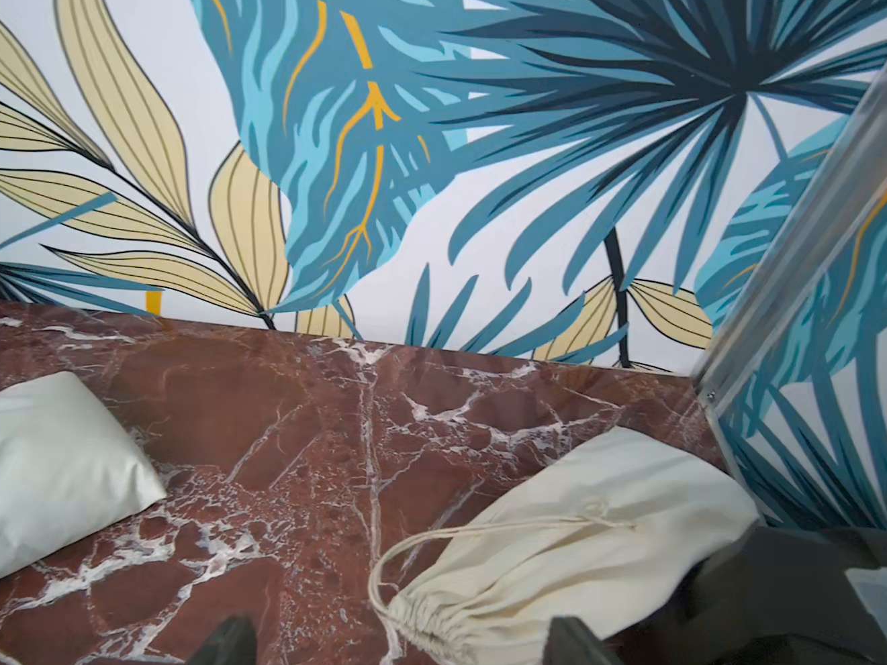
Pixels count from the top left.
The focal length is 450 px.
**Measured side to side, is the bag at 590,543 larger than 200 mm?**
No

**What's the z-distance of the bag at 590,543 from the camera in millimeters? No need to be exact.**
274 mm

